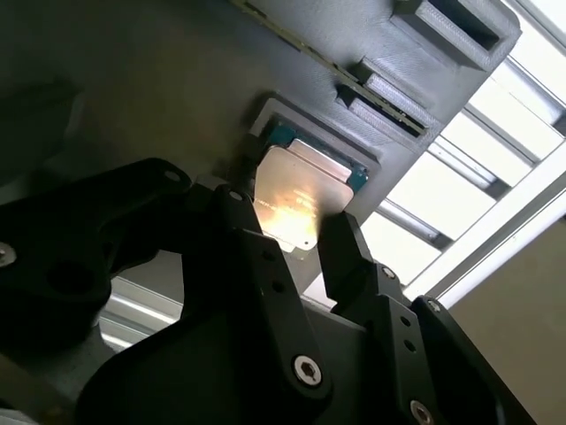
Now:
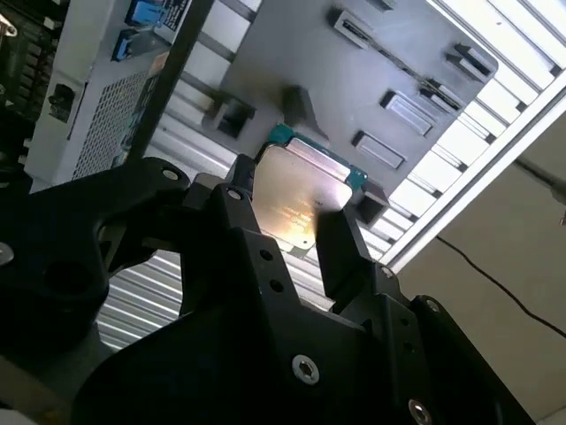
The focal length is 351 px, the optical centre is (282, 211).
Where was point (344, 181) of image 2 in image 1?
moved
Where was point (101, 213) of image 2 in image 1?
on the gripper
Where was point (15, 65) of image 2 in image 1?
out of view
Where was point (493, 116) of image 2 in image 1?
[504, 144]
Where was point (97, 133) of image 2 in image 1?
out of view
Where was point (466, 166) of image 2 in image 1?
[449, 240]
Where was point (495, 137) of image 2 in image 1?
[509, 187]
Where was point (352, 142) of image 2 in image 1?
hidden
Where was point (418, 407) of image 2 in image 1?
on the gripper
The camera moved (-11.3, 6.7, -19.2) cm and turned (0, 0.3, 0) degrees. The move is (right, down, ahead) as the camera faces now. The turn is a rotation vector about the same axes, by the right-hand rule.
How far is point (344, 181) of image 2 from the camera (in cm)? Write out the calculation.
Same point in image 1: it moved, so can't triangulate
Depth by eye ~ 14.3 cm
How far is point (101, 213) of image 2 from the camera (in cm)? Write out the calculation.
Same point in image 1: it moves with the camera, so can't triangulate
Depth by eye ~ 7.9 cm
